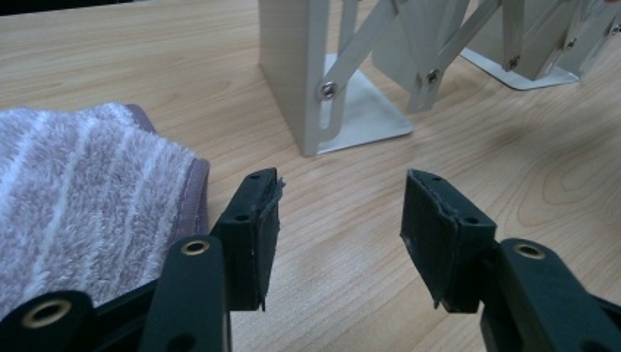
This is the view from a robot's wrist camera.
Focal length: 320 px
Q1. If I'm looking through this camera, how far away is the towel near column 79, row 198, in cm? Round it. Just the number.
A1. 11

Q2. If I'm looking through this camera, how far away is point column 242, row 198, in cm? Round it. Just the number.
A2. 8

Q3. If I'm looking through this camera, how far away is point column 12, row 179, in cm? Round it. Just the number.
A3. 10

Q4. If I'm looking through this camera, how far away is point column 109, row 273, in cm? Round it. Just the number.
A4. 12

